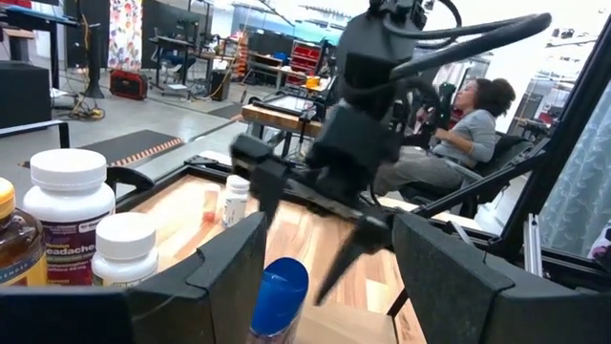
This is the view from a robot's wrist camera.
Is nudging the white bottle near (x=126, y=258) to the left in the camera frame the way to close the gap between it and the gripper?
No
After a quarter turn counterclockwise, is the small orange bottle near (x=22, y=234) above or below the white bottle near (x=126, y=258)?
Below
